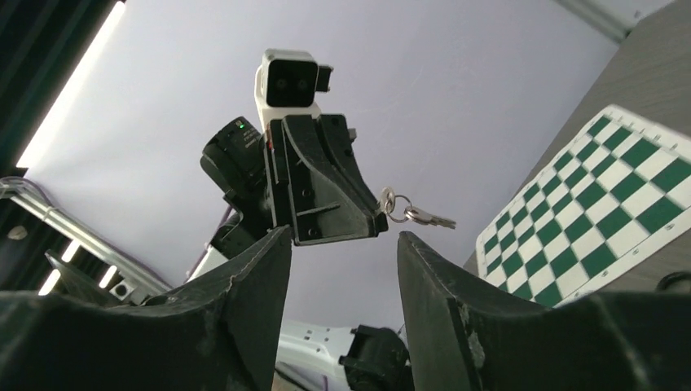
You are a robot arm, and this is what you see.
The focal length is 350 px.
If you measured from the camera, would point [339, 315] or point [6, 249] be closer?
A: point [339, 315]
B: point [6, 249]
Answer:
A
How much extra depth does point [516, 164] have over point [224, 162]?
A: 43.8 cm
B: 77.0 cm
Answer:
A
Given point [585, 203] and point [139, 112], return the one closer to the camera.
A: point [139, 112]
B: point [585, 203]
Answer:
B
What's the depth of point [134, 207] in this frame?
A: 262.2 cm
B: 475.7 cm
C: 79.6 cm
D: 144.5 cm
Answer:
C
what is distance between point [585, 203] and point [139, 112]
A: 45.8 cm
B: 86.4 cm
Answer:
B
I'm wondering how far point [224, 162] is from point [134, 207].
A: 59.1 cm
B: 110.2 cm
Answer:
A
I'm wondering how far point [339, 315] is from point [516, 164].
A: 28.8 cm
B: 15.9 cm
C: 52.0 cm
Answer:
C
